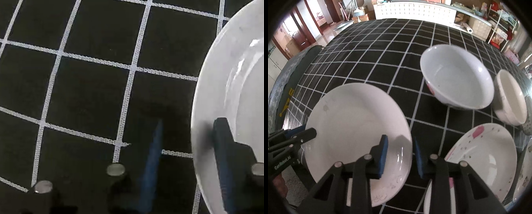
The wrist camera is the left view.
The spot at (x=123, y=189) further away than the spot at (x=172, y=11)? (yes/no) no
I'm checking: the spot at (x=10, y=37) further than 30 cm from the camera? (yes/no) no
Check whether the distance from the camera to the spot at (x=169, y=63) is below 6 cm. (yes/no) no
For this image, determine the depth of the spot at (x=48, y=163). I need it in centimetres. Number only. 12.8
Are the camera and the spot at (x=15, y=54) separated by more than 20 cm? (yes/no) no
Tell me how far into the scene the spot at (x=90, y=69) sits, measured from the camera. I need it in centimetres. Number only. 13.3
